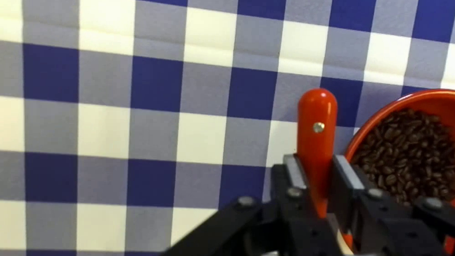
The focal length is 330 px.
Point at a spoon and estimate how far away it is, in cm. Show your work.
Pixel: (316, 141)
Edges: (296, 152), (332, 153)
Size in pixels = √((332 − 296)² + (153 − 152)²) = 36 px
Real size ≈ 1.7 cm
Depth = focal length × real size / size in pixels = 330 × 1.7 / 36 = 15.6 cm
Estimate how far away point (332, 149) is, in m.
0.162
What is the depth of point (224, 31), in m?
0.283
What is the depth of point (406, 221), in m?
0.106
